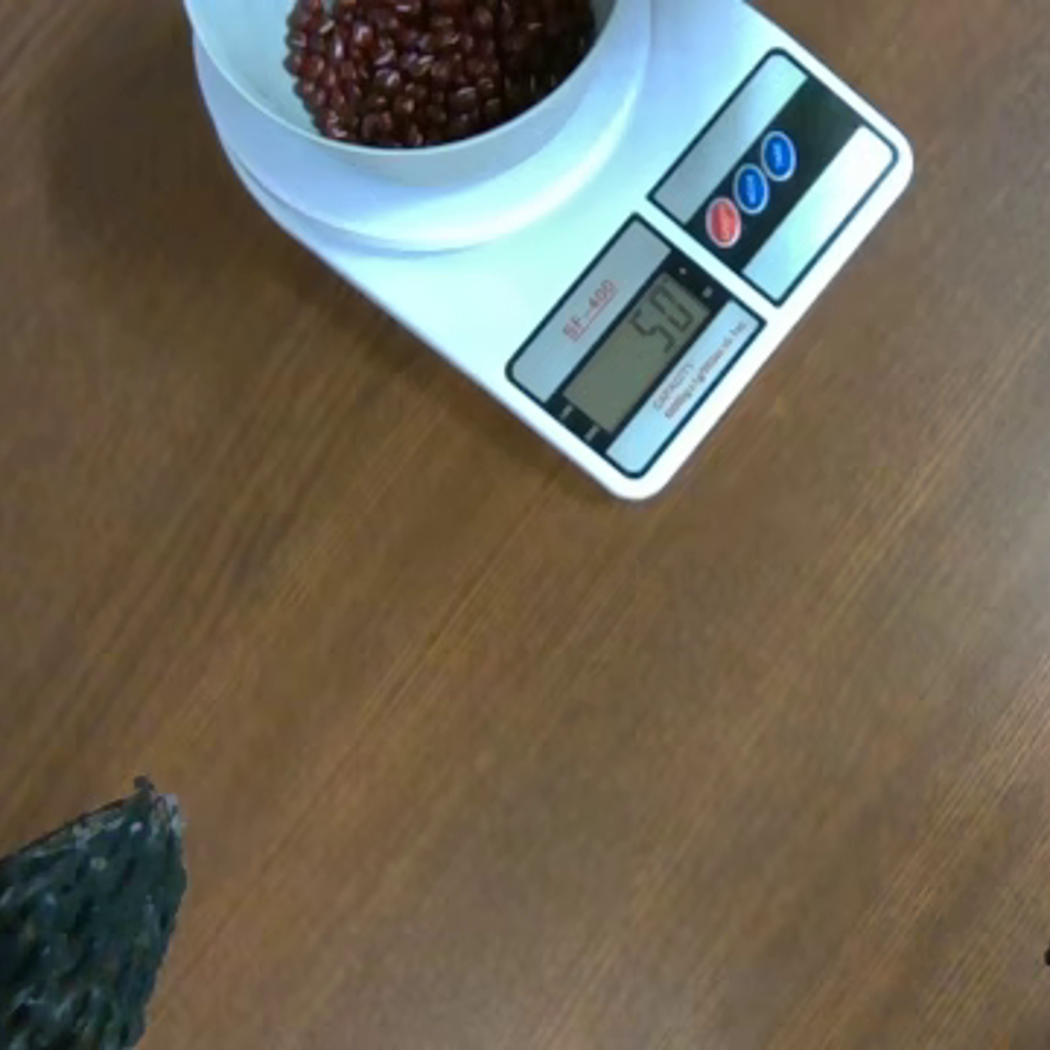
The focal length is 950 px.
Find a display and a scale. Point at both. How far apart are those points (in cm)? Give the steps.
Display: pixel (666, 319), depth ≈ 30.5 cm
Scale: pixel (608, 275), depth ≈ 30.3 cm
Offset across the image ≈ 2.3 cm
Depth offset = 30.5 − 30.3 = 0.2 cm
Straight-line distance = √(offset across the image² + depth offset²) = √(2.3² + 0.2²) = 2.3 cm
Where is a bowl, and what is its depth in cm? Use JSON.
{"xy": [438, 161], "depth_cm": 24.9}
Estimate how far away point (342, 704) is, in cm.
31.0
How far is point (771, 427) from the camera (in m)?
0.320
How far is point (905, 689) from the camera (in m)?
0.311
